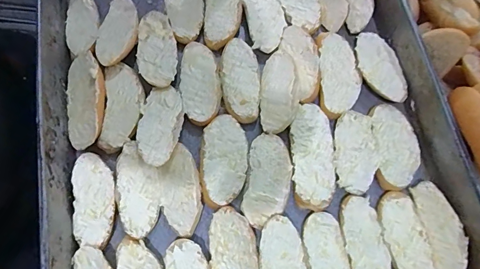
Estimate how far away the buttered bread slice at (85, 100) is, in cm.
38.3
